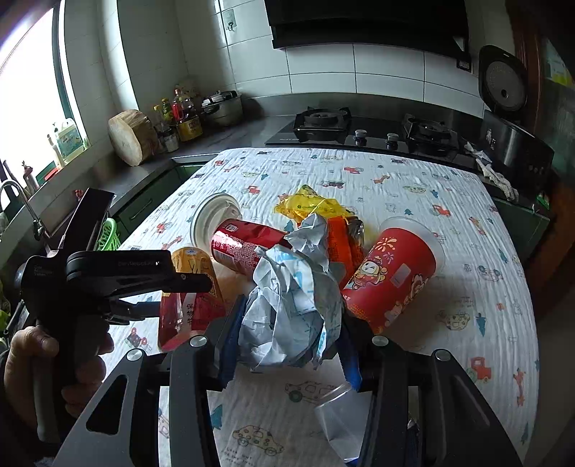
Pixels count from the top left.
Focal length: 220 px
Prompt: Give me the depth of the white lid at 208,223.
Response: Looking through the camera, the white lid at 208,223 is about 27.2 cm away.

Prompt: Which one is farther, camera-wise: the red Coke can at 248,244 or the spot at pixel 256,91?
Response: Of the red Coke can at 248,244 and the spot at pixel 256,91, the one farther from the camera is the spot at pixel 256,91.

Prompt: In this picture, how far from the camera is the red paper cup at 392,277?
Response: Looking through the camera, the red paper cup at 392,277 is about 18.6 cm away.

